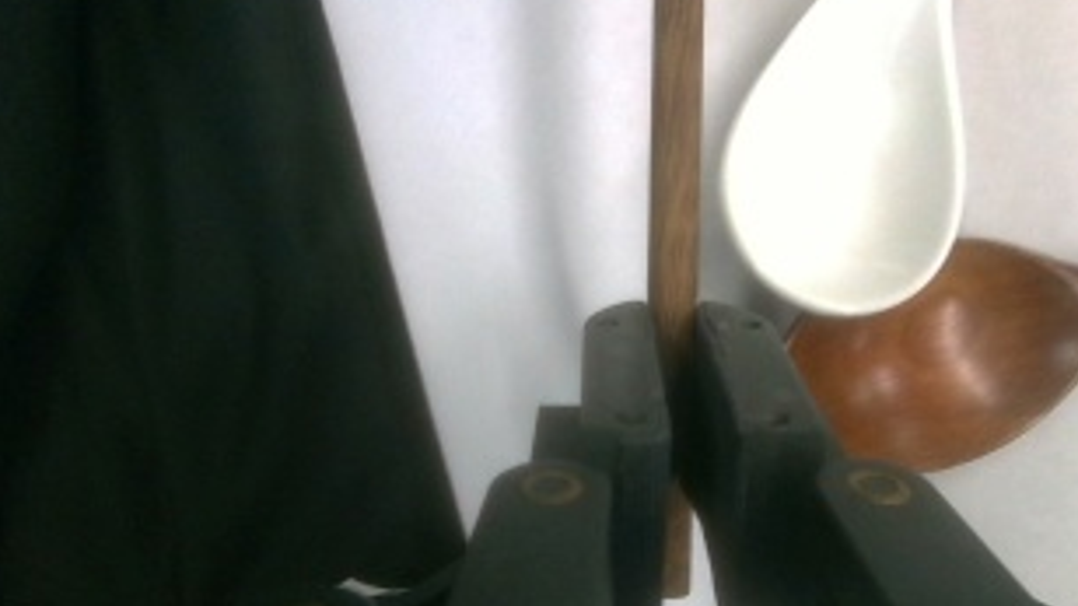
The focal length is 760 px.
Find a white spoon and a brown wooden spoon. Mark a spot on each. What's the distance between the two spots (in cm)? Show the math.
White spoon: at (845, 155), depth ≈ 13.5 cm
Brown wooden spoon: at (936, 373), depth ≈ 13.1 cm
Difference across the image ≈ 4.1 cm
Depth difference = 13.5 − 13.1 = 0.4 cm
Total distance = √(difference across the image² + depth difference²) = √(4.1² + 0.4²) = 4.1 cm
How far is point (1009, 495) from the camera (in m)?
0.157
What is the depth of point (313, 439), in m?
0.178
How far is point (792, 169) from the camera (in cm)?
13.3
